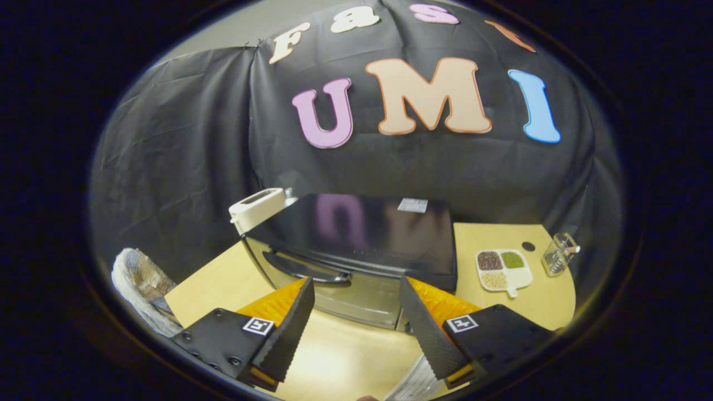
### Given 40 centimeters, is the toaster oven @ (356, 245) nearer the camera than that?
yep

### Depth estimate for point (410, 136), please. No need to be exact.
53 centimeters

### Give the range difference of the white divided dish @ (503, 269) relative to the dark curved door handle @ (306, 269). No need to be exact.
10 centimeters

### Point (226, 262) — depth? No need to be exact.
46 centimeters

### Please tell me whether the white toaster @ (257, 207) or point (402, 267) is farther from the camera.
the white toaster @ (257, 207)

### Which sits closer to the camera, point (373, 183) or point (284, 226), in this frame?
point (284, 226)

